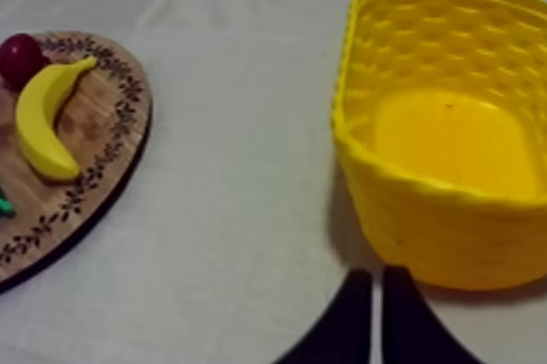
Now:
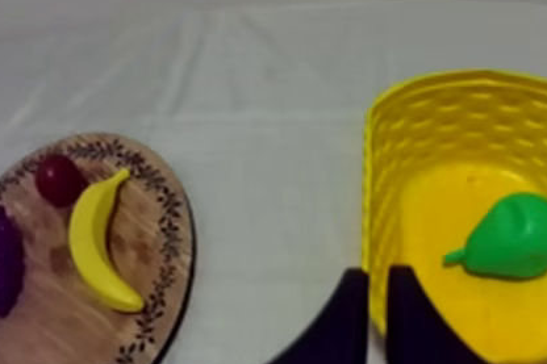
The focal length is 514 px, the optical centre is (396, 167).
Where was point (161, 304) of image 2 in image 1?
[97, 176]
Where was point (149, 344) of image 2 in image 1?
[73, 215]
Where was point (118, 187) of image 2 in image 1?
[81, 74]
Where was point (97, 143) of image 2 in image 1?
[69, 39]
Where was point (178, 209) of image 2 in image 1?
[138, 94]
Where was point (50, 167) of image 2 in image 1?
[16, 44]
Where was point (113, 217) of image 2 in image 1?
[68, 101]
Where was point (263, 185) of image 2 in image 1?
[231, 88]
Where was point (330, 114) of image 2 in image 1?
[310, 40]
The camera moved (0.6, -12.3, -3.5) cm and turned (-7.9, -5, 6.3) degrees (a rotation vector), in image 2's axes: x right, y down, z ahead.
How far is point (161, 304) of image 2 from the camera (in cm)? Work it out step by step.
Match in image 1: (97, 176)
Lens distortion: too large to triangulate
Depth ≈ 35.9 cm
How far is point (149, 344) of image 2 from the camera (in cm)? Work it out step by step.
Match in image 1: (73, 215)
Lens distortion: too large to triangulate
Depth ≈ 33.9 cm
